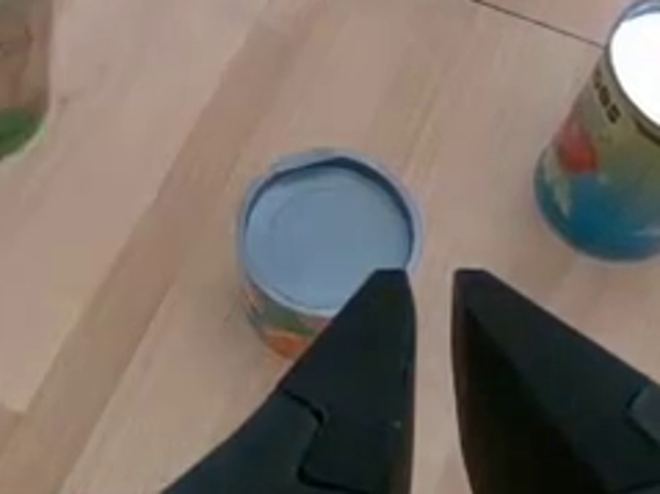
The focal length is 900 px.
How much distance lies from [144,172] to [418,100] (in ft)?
0.44

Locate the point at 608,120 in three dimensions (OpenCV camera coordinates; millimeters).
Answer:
(99, -45, 313)

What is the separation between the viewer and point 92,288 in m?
0.41

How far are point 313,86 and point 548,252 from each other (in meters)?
0.13

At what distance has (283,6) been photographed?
1.567 feet

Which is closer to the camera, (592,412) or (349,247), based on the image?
(592,412)

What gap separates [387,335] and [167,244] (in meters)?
0.34

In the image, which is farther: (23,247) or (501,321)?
(23,247)

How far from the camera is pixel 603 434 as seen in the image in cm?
6.7

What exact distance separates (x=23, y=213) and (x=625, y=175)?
0.27 m

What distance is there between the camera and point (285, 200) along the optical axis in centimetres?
32.5

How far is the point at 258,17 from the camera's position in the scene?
0.47 meters

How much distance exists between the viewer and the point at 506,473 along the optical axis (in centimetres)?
8.7

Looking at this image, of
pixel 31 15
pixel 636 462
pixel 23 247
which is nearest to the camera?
pixel 636 462

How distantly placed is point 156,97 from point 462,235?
0.17 m

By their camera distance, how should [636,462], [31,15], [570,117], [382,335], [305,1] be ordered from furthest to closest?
[305,1] > [570,117] > [31,15] > [382,335] > [636,462]

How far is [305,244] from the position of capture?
0.32 metres

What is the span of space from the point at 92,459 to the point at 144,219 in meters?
0.13

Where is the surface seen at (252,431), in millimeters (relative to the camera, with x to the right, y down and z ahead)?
(-6, 14, 68)

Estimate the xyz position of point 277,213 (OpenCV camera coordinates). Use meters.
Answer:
(-0.019, -0.012, 0.323)

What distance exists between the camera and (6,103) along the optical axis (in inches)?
9.54

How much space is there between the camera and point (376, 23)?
0.42 metres

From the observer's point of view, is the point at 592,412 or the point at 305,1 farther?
the point at 305,1
